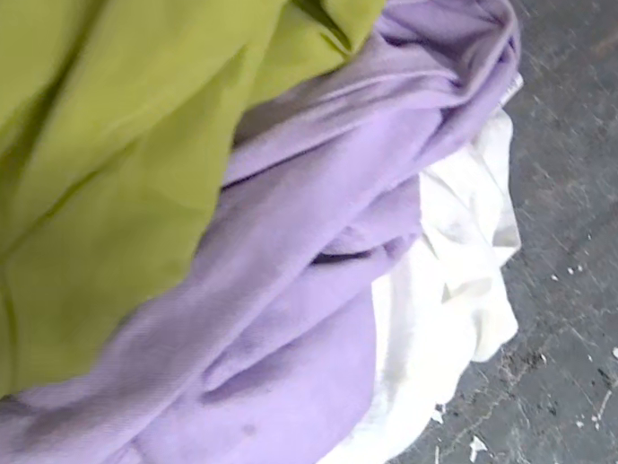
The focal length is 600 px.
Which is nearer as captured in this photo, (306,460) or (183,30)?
(183,30)

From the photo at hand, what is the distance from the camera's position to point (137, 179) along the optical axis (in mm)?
176

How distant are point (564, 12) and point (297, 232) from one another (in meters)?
0.349

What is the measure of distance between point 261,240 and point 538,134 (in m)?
0.264

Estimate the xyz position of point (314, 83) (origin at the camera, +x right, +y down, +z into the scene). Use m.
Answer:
(0.000, -0.049, 0.211)

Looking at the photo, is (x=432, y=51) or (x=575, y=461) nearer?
(x=432, y=51)

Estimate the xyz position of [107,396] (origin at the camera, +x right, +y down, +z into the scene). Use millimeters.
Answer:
(-67, 50, 192)

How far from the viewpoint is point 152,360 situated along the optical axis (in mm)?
193

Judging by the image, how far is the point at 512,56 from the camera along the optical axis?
23.7 centimetres

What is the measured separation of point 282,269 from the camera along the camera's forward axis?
0.646 feet

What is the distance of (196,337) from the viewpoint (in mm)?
194

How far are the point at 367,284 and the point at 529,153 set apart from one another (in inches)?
8.17

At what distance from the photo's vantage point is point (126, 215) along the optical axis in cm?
17.4

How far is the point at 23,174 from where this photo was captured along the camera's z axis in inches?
6.02

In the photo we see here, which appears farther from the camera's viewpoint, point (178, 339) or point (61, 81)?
point (178, 339)

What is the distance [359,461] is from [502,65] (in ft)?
0.482

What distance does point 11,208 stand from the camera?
0.503ft
